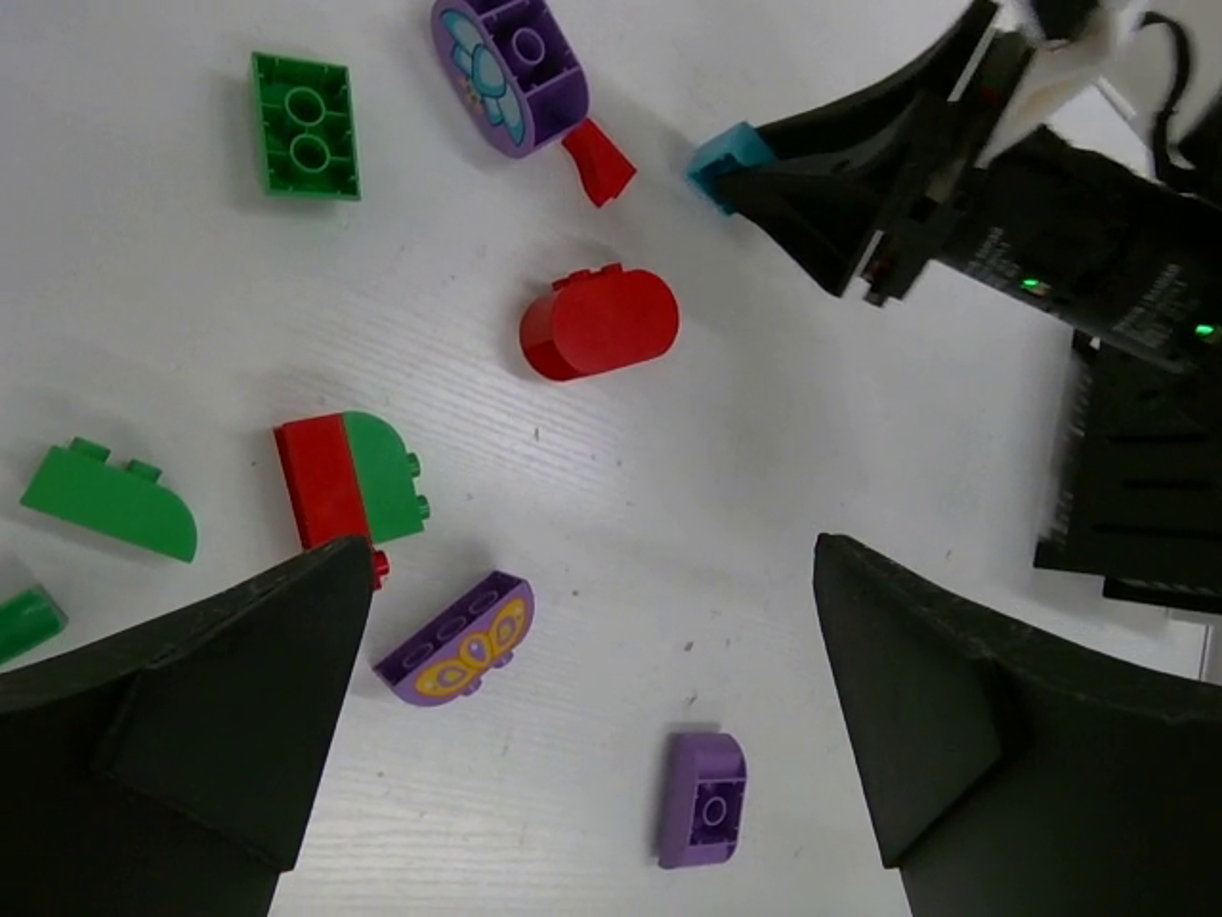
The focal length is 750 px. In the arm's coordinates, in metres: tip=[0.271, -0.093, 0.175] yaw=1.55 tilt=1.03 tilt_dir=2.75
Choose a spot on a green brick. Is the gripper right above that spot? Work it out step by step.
Green brick: pixel (302, 96)
Spot straight below the gripper: (403, 529)
Gap right in the picture: about -0.035 m
Gap up in the picture: about 0.150 m
Picture right, in the arm's axes = (cos(yaw), sin(yaw)) = (cos(1.55), sin(1.55)) = (0.021, 1.000)
Picture up, in the arm's axes = (-sin(yaw), cos(yaw)) = (-1.000, 0.021)
Move = gap right * picture right + gap up * picture up = -0.035 * (0.021, 1.000) + 0.150 * (-1.000, 0.021) = (-0.151, -0.032) m
Goal = tip + move = (0.271, -0.093) + (-0.151, -0.032) = (0.120, -0.125) m
Length of the move = sqrt((-0.151)^2 + (-0.032)^2) = 0.154 m
Lined up (within 0.02 m)? 0.154 >= 0.02, so no
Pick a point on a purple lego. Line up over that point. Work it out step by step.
Purple lego: pixel (472, 639)
Spot straight below the gripper: (403, 529)
Gap right in the picture: about 0.026 m
Gap up in the picture: about -0.042 m
Picture right, in the arm's axes = (cos(yaw), sin(yaw)) = (cos(1.55), sin(1.55)) = (0.021, 1.000)
Picture up, in the arm's axes = (-sin(yaw), cos(yaw)) = (-1.000, 0.021)
Move = gap right * picture right + gap up * picture up = 0.026 * (0.021, 1.000) + (-0.042) * (-1.000, 0.021) = (0.043, 0.025) m
Goal = tip + move = (0.271, -0.093) + (0.043, 0.025) = (0.314, -0.068) m
Length of the move = sqrt(0.043^2 + 0.025^2) = 0.050 m
Lined up before moving (within 0.02 m)? 0.050 >= 0.02, so no
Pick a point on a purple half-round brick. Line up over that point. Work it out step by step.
Purple half-round brick: pixel (516, 71)
Spot straight below the gripper: (403, 529)
Gap right in the picture: about 0.039 m
Gap up in the picture: about 0.174 m
Picture right, in the arm's axes = (cos(yaw), sin(yaw)) = (cos(1.55), sin(1.55)) = (0.021, 1.000)
Picture up, in the arm's axes = (-sin(yaw), cos(yaw)) = (-1.000, 0.021)
Move = gap right * picture right + gap up * picture up = 0.039 * (0.021, 1.000) + 0.174 * (-1.000, 0.021) = (-0.173, 0.043) m
Goal = tip + move = (0.271, -0.093) + (-0.173, 0.043) = (0.098, -0.050) m
Length of the move = sqrt((-0.173)^2 + 0.043^2) = 0.178 m
Lined up before moving (within 0.02 m)? 0.178 >= 0.02, so no
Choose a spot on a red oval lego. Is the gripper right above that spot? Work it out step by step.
Red oval lego: pixel (608, 319)
Spot straight below the gripper: (403, 529)
Gap right in the picture: about 0.083 m
Gap up in the picture: about 0.084 m
Picture right, in the arm's axes = (cos(yaw), sin(yaw)) = (cos(1.55), sin(1.55)) = (0.021, 1.000)
Picture up, in the arm's axes = (-sin(yaw), cos(yaw)) = (-1.000, 0.021)
Move = gap right * picture right + gap up * picture up = 0.083 * (0.021, 1.000) + 0.084 * (-1.000, 0.021) = (-0.082, 0.085) m
Goal = tip + move = (0.271, -0.093) + (-0.082, 0.085) = (0.189, -0.008) m
Length of the move = sqrt((-0.082)^2 + 0.085^2) = 0.118 m
Lined up (within 0.02 m)? 0.118 >= 0.02, so no
